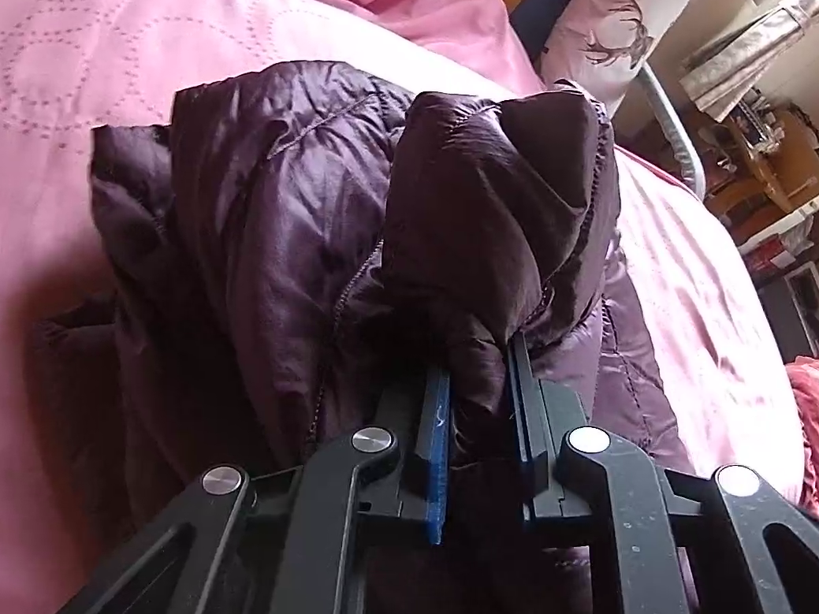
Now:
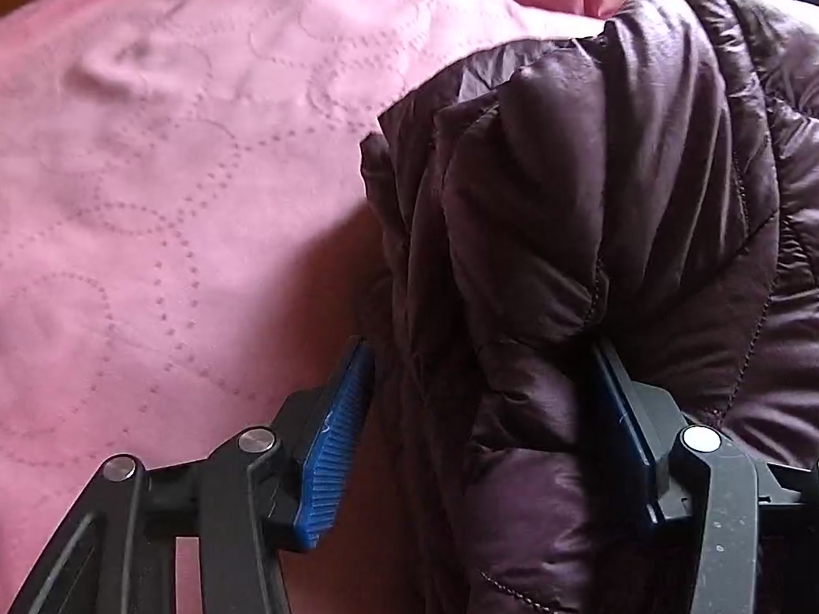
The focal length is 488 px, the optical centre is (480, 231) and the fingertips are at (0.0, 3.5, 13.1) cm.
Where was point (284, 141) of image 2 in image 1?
out of view
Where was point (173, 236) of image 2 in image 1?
out of view
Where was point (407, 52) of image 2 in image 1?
[100, 27]
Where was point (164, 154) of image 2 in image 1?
out of view
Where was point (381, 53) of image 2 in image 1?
[74, 24]
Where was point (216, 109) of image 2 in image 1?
out of view
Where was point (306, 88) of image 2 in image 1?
out of view
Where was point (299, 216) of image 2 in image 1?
out of view
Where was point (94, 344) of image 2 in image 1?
out of view
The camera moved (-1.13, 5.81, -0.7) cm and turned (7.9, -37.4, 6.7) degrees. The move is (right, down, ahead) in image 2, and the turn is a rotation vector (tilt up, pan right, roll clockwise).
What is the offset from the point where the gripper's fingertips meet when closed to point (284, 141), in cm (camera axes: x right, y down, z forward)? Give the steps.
Same point in image 1: out of view, so can't triangulate
Depth by eye: about 26.4 cm
Right of the camera: about -11.4 cm
Down from the camera: about -5.2 cm
From the fingertips = (right, down, depth) - fingertips = (-11.4, -5.2, 26.4) - (0.0, 3.5, 13.1) = (-11.4, -8.7, 13.3) cm
Between the fingers? no
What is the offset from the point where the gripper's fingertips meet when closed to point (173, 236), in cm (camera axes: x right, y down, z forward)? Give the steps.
Same point in image 1: out of view, so can't triangulate
Depth by eye: about 21.6 cm
Right of the camera: about -15.9 cm
Down from the camera: about 0.3 cm
From the fingertips = (right, down, depth) - fingertips = (-15.9, 0.3, 21.6) - (0.0, 3.5, 13.1) = (-15.9, -3.2, 8.5) cm
Between the fingers? no
